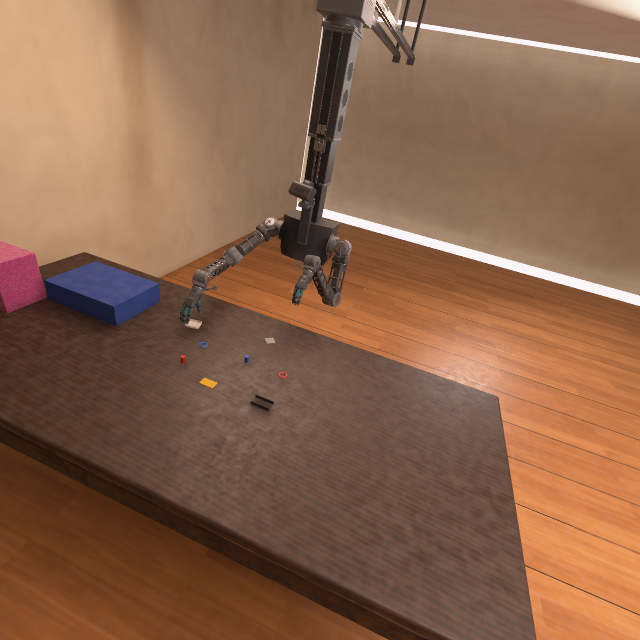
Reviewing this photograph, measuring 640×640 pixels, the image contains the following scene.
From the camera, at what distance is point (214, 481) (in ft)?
3.96

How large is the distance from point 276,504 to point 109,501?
1.20 meters

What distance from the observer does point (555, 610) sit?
177.3 centimetres

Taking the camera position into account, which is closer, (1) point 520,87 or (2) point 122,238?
(2) point 122,238

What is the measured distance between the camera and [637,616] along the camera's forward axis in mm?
1819

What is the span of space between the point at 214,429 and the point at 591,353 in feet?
15.15

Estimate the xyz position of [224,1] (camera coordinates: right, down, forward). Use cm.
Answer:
(-94.2, -314.1, 346.4)

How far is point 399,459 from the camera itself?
1423 mm

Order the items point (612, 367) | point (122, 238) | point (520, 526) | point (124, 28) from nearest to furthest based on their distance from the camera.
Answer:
point (520, 526) < point (124, 28) < point (122, 238) < point (612, 367)

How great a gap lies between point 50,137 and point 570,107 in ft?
23.04

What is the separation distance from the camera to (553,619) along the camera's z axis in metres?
1.74

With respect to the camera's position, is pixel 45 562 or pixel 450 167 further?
pixel 450 167

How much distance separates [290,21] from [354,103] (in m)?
2.15

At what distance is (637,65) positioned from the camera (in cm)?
517.9

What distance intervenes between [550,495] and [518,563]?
154.7cm

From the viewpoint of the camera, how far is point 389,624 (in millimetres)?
1008

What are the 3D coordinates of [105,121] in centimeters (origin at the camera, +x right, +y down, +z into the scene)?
(-164.9, -152.6, 270.2)

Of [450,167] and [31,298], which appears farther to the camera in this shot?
[450,167]

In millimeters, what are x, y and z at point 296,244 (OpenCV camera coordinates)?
(-151, -484, 2254)

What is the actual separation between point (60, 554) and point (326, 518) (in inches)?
52.84

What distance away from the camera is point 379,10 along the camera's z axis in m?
1.97

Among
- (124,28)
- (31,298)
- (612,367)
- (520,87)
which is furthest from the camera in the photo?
(520,87)

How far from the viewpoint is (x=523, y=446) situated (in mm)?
2699
